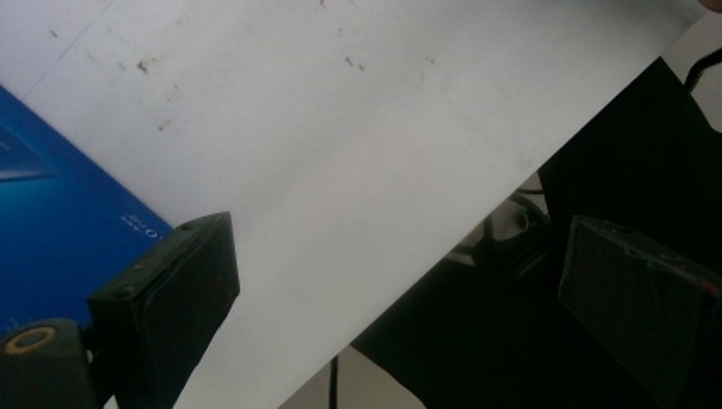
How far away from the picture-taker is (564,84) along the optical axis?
310mm

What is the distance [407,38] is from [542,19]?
0.113m

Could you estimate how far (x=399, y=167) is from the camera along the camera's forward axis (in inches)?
12.38

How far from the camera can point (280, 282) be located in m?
0.324

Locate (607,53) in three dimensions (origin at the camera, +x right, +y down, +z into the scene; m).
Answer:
(0.206, -0.128, 0.308)

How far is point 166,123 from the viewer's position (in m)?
0.302

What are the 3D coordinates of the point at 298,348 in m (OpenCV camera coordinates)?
(-0.057, 0.129, 0.333)

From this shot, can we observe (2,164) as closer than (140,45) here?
Yes

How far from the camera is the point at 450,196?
32.0 cm

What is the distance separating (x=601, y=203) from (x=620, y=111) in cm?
12.0

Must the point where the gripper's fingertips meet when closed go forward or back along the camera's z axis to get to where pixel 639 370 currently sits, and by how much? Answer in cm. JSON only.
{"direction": "back", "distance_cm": 4.0}

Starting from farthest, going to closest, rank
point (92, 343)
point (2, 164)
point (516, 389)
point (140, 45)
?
point (516, 389)
point (140, 45)
point (2, 164)
point (92, 343)

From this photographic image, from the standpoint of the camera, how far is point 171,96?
0.299 metres

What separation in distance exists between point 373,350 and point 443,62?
35.1 centimetres

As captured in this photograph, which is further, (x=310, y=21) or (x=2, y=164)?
(x=310, y=21)

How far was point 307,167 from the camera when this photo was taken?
311mm

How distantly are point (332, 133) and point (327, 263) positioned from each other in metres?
0.111

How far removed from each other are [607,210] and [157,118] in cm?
53.4

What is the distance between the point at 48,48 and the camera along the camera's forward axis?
0.291 m

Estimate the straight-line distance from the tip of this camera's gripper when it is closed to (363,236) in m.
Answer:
0.209

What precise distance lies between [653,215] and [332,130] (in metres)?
0.426

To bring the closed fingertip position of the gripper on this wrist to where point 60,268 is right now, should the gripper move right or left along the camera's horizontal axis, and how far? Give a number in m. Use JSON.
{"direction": "left", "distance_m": 0.172}

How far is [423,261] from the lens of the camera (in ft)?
1.070

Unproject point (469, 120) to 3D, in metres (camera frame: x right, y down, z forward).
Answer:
(0.090, -0.072, 0.311)

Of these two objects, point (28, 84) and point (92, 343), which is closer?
point (92, 343)

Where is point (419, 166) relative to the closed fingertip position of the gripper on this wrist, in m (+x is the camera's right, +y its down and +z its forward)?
(0.040, -0.041, 0.201)

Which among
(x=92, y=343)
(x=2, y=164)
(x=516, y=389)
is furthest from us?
(x=516, y=389)
